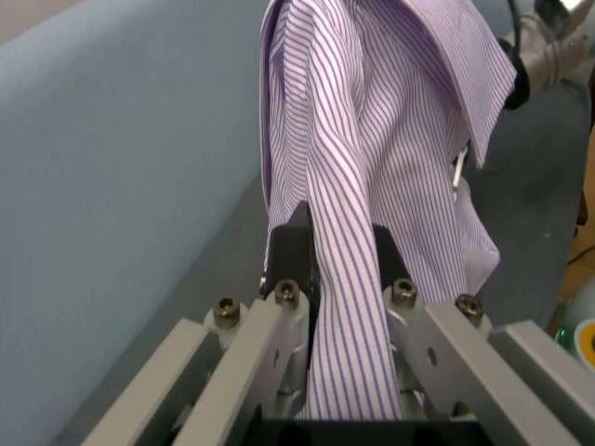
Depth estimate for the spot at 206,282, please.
59.1cm.

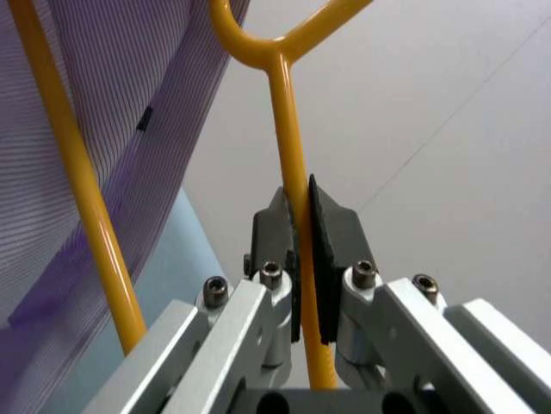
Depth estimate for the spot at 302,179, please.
12.5cm.

